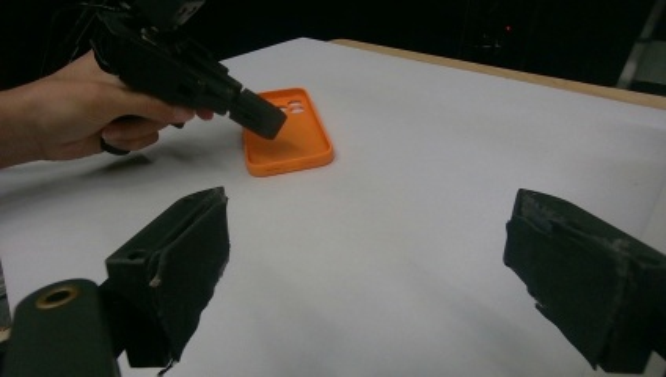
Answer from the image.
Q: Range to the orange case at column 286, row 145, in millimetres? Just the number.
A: 317
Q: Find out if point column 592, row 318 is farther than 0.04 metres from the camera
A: Yes
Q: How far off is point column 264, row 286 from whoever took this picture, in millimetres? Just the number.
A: 192
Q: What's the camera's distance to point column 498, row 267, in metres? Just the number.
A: 0.191
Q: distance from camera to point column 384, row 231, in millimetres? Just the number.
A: 221
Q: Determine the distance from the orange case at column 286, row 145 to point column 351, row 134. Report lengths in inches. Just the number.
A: 2.5
